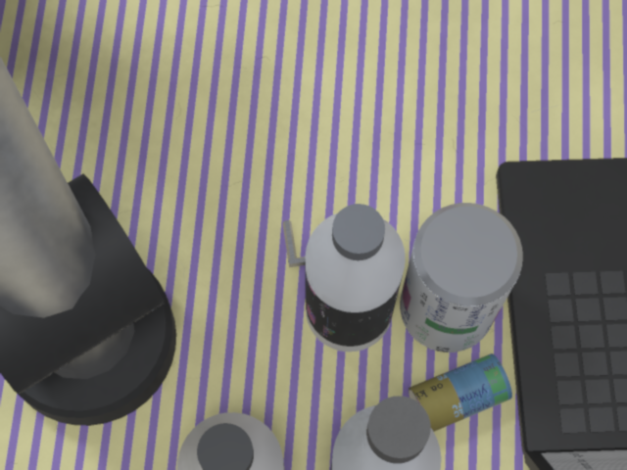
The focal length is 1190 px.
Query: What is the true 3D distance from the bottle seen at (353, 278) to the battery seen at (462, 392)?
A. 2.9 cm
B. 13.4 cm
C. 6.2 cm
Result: B
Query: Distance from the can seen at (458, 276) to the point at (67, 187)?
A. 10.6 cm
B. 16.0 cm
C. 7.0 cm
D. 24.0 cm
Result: D
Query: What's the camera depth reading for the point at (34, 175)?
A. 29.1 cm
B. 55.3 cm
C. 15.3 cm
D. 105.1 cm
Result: B
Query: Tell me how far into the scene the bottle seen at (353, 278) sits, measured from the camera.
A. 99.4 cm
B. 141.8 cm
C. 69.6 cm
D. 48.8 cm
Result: C
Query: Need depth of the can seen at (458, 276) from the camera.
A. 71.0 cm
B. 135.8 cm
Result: A
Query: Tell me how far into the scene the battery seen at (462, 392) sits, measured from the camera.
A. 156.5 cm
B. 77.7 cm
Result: B
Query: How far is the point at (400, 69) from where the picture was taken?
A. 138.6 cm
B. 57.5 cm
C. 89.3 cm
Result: C
